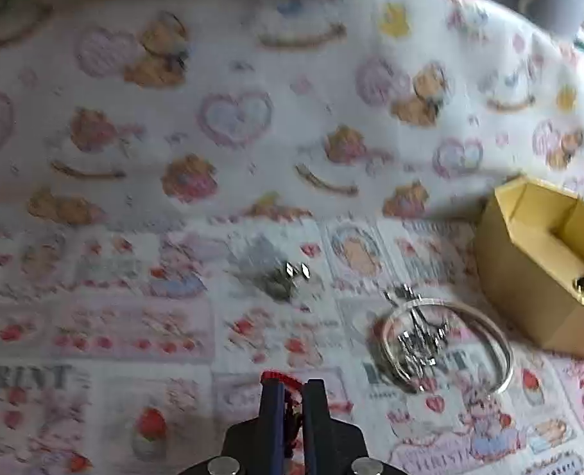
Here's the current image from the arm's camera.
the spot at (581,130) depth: 0.215 m
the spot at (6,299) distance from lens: 0.157 m
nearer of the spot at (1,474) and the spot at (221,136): The spot at (1,474)
